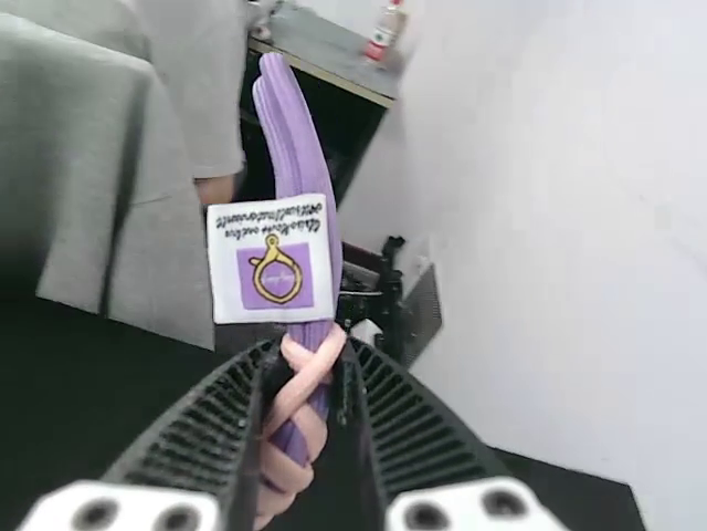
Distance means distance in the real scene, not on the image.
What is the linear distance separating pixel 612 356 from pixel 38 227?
67.2cm

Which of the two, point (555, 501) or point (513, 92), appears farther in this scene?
point (513, 92)

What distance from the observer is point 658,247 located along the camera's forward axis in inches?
22.96

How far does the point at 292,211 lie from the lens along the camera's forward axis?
121 mm

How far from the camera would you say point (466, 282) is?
1.000 m

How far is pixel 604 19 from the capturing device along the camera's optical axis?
2.493 feet

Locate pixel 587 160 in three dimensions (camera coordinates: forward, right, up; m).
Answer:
(0.735, 0.351, 0.141)

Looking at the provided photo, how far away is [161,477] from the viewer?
3.22 inches

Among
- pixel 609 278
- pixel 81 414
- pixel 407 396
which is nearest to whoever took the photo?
pixel 407 396

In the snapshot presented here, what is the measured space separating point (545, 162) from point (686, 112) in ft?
0.870

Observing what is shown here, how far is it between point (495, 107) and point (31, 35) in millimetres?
834

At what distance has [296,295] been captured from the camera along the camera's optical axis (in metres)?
0.122

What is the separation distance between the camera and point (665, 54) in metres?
0.628

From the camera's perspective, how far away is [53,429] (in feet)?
1.332

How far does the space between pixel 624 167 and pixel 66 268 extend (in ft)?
2.232

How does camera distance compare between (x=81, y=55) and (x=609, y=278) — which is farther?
(x=609, y=278)

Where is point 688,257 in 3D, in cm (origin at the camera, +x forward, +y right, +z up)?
(54.4, 37.0, 0.1)
